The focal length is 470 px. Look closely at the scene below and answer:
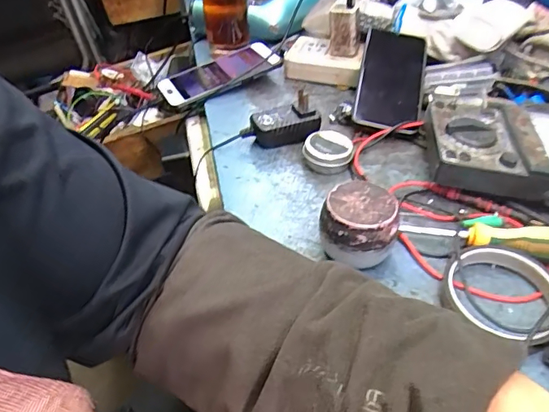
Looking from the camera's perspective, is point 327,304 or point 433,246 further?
point 433,246

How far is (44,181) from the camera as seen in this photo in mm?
240

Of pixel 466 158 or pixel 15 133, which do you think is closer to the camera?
pixel 15 133

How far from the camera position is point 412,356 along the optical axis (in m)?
0.21

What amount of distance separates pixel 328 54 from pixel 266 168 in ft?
0.71

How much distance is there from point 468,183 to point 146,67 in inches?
26.02

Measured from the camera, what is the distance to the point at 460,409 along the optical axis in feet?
0.60

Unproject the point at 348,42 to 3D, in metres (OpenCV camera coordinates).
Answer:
(0.094, -0.207, 0.584)

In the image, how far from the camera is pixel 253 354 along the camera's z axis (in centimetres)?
25.0

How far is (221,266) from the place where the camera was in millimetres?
274

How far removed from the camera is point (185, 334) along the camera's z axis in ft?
0.88

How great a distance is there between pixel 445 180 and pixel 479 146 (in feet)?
0.15

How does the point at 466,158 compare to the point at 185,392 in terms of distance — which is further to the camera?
the point at 466,158

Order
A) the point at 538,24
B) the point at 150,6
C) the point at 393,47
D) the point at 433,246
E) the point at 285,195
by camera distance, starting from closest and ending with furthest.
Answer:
1. the point at 433,246
2. the point at 285,195
3. the point at 393,47
4. the point at 538,24
5. the point at 150,6

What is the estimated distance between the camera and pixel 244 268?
0.887 feet

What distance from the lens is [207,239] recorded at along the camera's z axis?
290 mm

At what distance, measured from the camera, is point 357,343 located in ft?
0.73

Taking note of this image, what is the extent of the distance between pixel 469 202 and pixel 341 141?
14.4cm

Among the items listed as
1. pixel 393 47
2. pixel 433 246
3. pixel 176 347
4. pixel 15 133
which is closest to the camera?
pixel 15 133

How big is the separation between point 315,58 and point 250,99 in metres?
0.10

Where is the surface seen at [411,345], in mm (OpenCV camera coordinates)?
(64, 65, 214)

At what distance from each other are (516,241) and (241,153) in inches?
11.22

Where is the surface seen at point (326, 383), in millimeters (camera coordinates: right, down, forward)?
(26, 87, 227)
